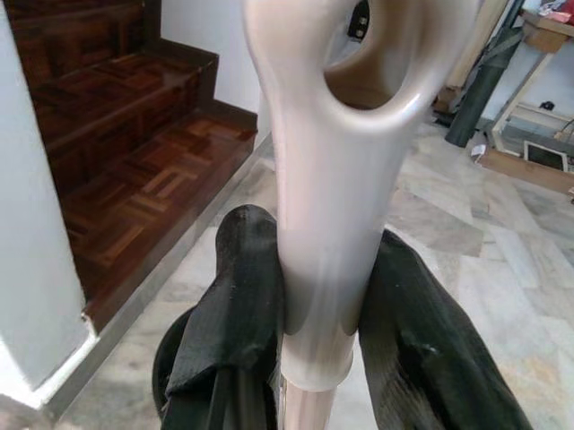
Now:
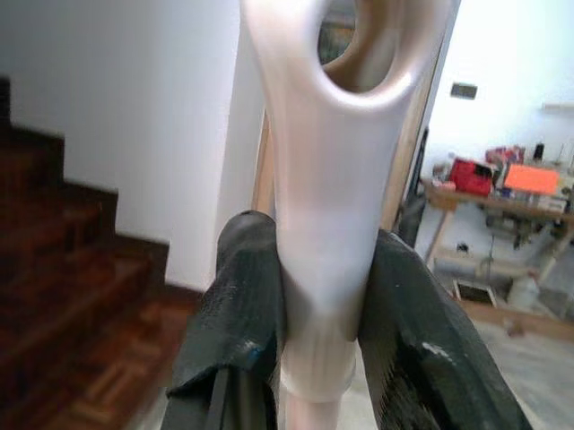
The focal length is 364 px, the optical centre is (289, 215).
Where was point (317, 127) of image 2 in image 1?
moved
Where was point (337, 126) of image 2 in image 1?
moved
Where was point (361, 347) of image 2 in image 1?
on the gripper
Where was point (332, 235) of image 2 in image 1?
moved
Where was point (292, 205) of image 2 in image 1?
moved
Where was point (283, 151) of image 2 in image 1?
moved
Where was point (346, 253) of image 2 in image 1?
moved
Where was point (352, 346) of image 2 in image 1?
on the gripper
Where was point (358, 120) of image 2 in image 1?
moved
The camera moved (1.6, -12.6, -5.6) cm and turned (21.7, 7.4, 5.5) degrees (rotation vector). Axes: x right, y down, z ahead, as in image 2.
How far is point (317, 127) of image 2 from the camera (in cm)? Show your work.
Same point in image 1: it moved, so can't triangulate
Depth by eye ≈ 5.7 cm
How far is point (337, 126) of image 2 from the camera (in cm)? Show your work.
Same point in image 1: it moved, so can't triangulate
Depth by eye ≈ 5.7 cm
